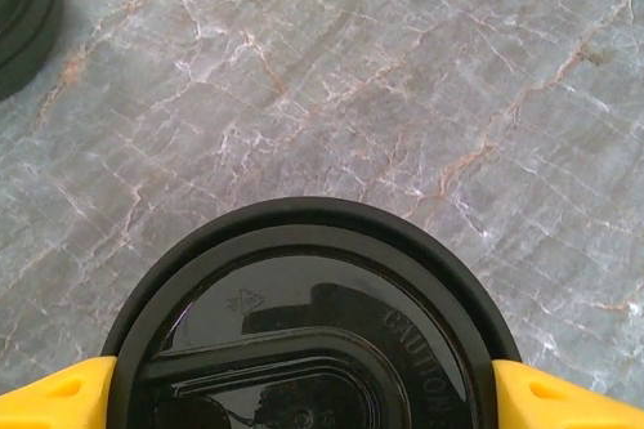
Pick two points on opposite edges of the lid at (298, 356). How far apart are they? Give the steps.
True span ≈ 7.3 cm
Edge pixels: (119, 357), (517, 355)
Apparent span = √((517 - 119)² + (357 - 355)²) = 398 px
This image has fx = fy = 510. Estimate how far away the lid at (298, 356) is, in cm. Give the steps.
Depth = focal length × true span / apparent span = 510 × 7.3 / 398 = 9.4 cm
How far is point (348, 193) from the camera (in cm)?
21.0
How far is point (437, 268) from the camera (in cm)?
10.0
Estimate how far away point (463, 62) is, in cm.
22.5
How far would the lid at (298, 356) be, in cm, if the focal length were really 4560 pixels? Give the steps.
Depth = focal length × true span / apparent span = 4560 × 7.3 / 398 = 83.6 cm
